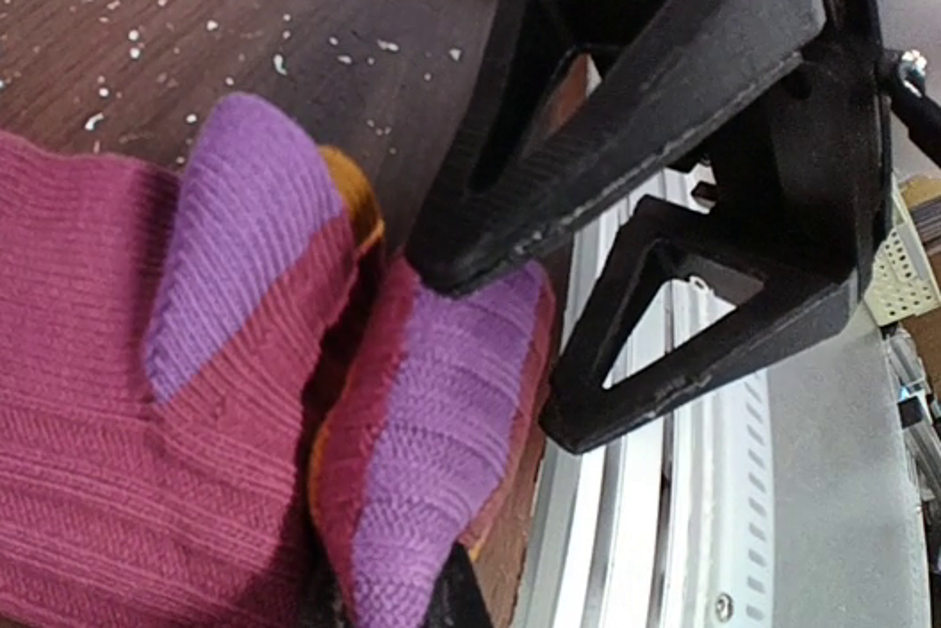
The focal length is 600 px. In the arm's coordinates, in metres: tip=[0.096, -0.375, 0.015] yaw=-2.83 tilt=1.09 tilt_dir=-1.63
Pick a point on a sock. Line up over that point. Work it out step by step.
Sock: pixel (419, 441)
Where the gripper would land: (391, 569)
Gap right in the picture ≈ -0.007 m, ignoring height (the point only appears right of the landing spot because of the viewpoint)
Gap up in the picture ≈ 0.019 m
Picture right, in the arm's axes = (cos(yaw), sin(yaw)) = (cos(-2.83), sin(-2.83)) = (-0.952, -0.307)
Picture up, in the arm's axes = (-sin(yaw), cos(yaw)) = (0.307, -0.952)
Move = gap right × picture right + gap up × picture up = -0.007 × (-0.952, -0.307) + 0.019 × (0.307, -0.952) = (0.012, -0.016) m
Target = tip + move = (0.096, -0.375) + (0.012, -0.016) = (0.108, -0.391) m
Length of the move = √(0.012² + (-0.016)²) = 0.02000 m
Lined up before the move (within 0.02 m)? 0.02000 ≥ 0.02, so no
